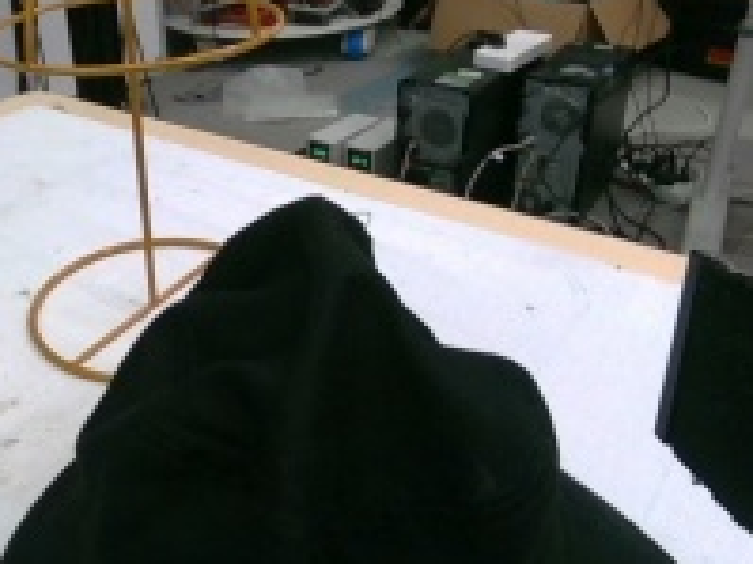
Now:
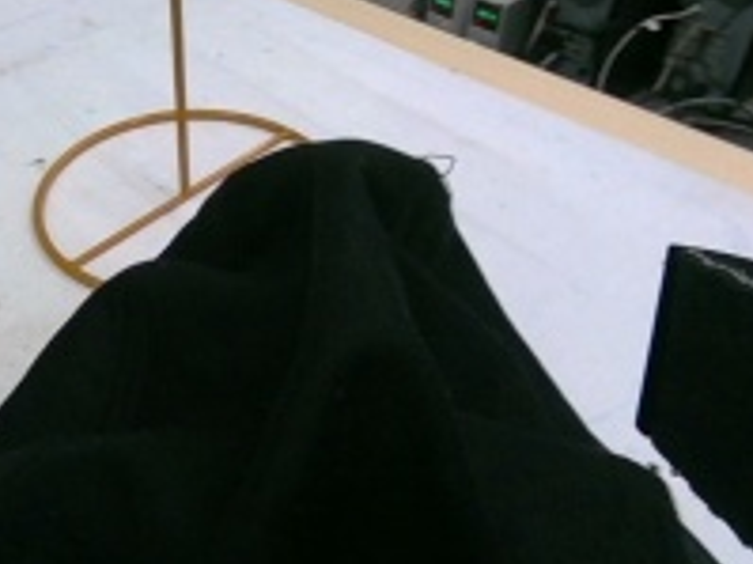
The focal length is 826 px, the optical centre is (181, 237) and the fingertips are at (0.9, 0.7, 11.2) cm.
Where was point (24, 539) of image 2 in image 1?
[160, 437]
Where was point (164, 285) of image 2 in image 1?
[201, 305]
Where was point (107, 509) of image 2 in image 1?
[215, 400]
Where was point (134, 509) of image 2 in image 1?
[233, 393]
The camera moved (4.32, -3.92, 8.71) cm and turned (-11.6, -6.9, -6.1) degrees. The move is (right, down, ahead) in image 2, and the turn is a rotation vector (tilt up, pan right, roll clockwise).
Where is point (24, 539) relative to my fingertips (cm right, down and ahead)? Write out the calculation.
Same point in image 1: (160, 437)
Lens distortion: small
Corrected for the turn = (160, 437) rotated by (11.6, 6.9, 6.1) degrees = (247, 268)
Disparity in y = 268 - 539 = -271 px
Pixels from centre = 268 - 237 = 31 px
Depth = (focal length × move down - pixels from centre × move ahead) / disparity = (826 × (-3.92) - 31 × 8.71) / (-271) = (-3237.92 - 270.01) / (-271) = -3507.93 / (-271) = 12.9 cm
Right of the camera = (x - centre x) × depth / focal length = (24 - 181) × 12.9 / 826 = -2.5 cm
Down from the camera = (y - centre y) × depth / focal length = (539 - 237) × 12.9 / 826 = 4.7 cm
Offset = (right, down, depth) - fingertips = (-2.5, 4.7, 12.9) - (0.9, 0.7, 11.2) = (-3.4, 4.0, 1.7) cm
Would closing now pinch that exact spot? no
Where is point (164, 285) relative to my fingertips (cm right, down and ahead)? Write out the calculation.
Same point in image 1: (201, 305)
Lens distortion: small
Corrected for the turn = (201, 305) rotated by (11.6, 6.9, 6.1) degrees = (303, 144)
Disparity in y = 144 - 285 = -141 px
Pixels from centre = 144 - 237 = -93 px
Depth = (focal length × move down - pixels from centre × move ahead) / disparity = (826 × (-3.92) - (-93) × 8.71) / (-141) = (-3237.92 - (-810.03)) / (-141) = -2427.89 / (-141) = 17.2 cm
Right of the camera = (x - centre x) × depth / focal length = (164 - 181) × 17.2 / 826 = -0.4 cm
Down from the camera = (y - centre y) × depth / focal length = (285 - 237) × 17.2 / 826 = 1.0 cm
Offset = (right, down, depth) - fingertips = (-0.4, 1.0, 17.2) - (0.9, 0.7, 11.2) = (-1.3, 0.3, 6.0) cm
Would closing now pinch that exact spot? no
